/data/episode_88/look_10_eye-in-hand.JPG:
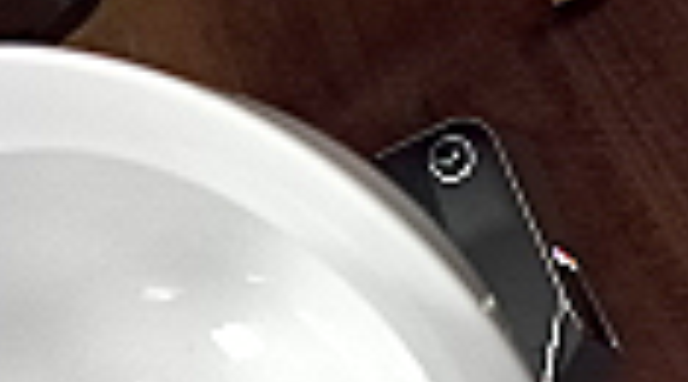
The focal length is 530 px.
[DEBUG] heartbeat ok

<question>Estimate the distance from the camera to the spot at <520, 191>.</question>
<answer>The distance from the camera to the spot at <520, 191> is 61 centimetres.</answer>
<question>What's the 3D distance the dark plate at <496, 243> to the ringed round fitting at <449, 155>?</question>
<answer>Measured point to point, the dark plate at <496, 243> and the ringed round fitting at <449, 155> are 12 centimetres apart.</answer>
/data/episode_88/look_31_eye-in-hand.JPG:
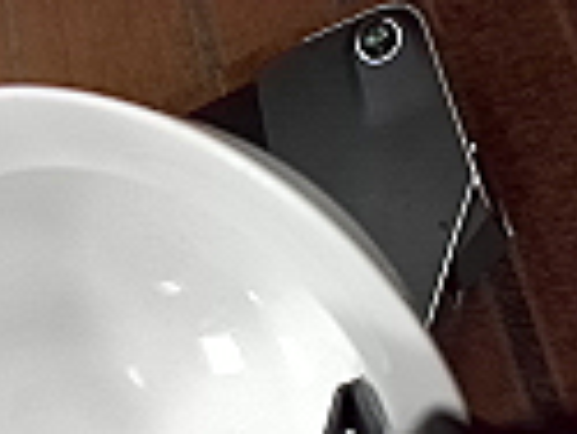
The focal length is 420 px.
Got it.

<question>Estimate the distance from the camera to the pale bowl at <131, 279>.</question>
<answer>In camera coordinates, the pale bowl at <131, 279> has a depth of 15 centimetres.</answer>
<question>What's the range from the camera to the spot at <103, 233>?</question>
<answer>Looking through the camera, the spot at <103, 233> is about 15 centimetres away.</answer>
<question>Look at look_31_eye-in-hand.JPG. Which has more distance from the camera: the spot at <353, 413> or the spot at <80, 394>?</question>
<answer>Seen from the camera, of the spot at <80, 394> and the spot at <353, 413> the further one is the spot at <80, 394>.</answer>
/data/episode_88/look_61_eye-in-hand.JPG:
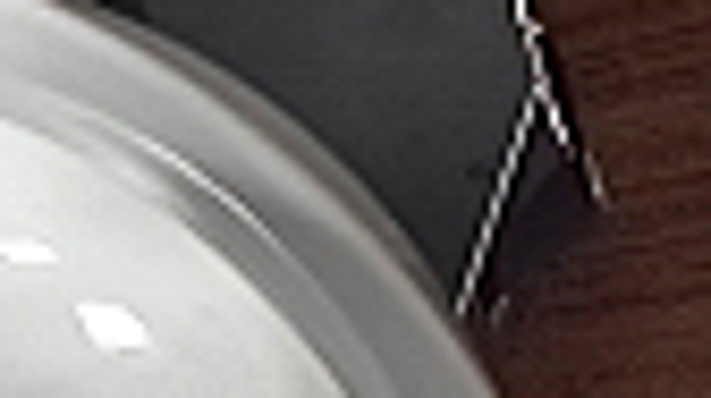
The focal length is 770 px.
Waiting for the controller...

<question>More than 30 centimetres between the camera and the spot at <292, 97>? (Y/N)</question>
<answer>Y.</answer>
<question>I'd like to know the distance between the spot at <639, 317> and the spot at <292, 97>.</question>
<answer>The actual distance between the spot at <639, 317> and the spot at <292, 97> is close to 32 centimetres.</answer>
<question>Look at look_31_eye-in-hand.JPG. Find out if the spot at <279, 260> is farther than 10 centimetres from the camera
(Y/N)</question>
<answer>Y.</answer>
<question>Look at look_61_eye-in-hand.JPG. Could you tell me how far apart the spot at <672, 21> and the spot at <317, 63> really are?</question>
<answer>The Euclidean distance from the spot at <672, 21> to the spot at <317, 63> measures 25 centimetres.</answer>
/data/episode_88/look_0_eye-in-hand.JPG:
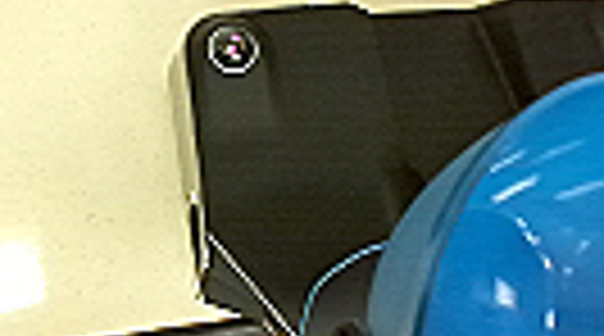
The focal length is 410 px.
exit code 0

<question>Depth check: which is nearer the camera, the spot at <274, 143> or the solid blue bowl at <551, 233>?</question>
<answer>Comparing the spot at <274, 143> and the solid blue bowl at <551, 233>, the smaller distance from the camera belongs to the solid blue bowl at <551, 233>.</answer>
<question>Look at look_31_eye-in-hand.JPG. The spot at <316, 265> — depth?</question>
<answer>The spot at <316, 265> is at a depth of 13 centimetres.</answer>
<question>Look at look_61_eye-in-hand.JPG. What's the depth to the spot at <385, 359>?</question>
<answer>The distance between the lens and the spot at <385, 359> is 13 centimetres.</answer>
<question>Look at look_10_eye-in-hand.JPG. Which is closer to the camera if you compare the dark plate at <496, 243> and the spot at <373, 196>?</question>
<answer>Between the dark plate at <496, 243> and the spot at <373, 196>, the one that comes first in depth is the spot at <373, 196>.</answer>
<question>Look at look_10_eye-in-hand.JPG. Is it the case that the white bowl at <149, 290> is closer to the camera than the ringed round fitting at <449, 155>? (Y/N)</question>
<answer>Y.</answer>
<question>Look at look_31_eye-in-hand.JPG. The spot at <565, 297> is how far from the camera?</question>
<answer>The z-distance from the camera to the spot at <565, 297> is 63 centimetres.</answer>
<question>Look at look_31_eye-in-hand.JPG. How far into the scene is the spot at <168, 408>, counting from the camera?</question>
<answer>In camera coordinates, the spot at <168, 408> has a depth of 15 centimetres.</answer>
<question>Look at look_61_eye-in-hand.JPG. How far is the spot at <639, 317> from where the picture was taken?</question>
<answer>Measured from the camera, the spot at <639, 317> is 59 centimetres away.</answer>
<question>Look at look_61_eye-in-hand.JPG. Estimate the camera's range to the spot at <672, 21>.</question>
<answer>The estimated depth of the spot at <672, 21> from the camera is 53 centimetres.</answer>
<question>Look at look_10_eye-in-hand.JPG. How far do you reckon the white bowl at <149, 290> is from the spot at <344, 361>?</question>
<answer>The estimated distance from the spot at <344, 361> to the white bowl at <149, 290> is 7 centimetres.</answer>
